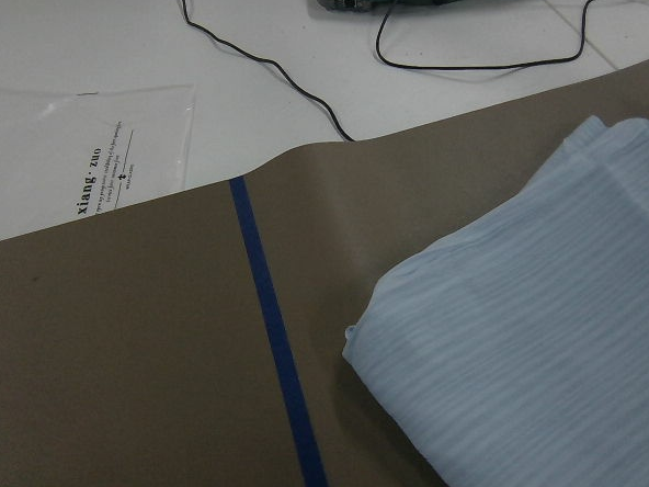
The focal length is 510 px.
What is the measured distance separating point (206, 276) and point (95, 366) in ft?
0.251

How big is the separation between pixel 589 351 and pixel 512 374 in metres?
0.043

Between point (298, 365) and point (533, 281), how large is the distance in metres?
0.136

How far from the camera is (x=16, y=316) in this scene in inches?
11.77

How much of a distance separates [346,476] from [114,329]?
152mm

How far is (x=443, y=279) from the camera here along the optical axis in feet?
0.883

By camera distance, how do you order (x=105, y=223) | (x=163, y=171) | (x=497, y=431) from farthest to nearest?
(x=163, y=171), (x=105, y=223), (x=497, y=431)

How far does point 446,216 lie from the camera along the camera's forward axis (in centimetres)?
31.6

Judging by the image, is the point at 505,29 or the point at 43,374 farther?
the point at 505,29

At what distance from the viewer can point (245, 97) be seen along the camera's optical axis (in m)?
0.558

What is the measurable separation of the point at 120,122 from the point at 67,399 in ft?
1.181

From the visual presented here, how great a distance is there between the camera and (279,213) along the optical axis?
325mm

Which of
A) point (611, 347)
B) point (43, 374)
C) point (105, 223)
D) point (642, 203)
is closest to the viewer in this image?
point (611, 347)

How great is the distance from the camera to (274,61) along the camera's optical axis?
58.8 centimetres

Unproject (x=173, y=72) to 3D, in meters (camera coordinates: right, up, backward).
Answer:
(-0.175, 0.198, -0.593)

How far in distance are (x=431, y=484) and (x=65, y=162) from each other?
1.510ft

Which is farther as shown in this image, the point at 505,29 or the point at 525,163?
the point at 505,29

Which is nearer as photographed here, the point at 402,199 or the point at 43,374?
the point at 43,374

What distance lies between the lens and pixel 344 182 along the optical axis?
13.15 inches

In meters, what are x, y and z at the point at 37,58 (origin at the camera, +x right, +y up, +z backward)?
(-0.355, 0.229, -0.630)

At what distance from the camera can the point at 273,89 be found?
1.842 ft

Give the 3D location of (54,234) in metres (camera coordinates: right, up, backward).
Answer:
(-0.176, 0.006, -0.332)

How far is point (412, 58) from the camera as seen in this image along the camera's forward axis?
1.872 ft
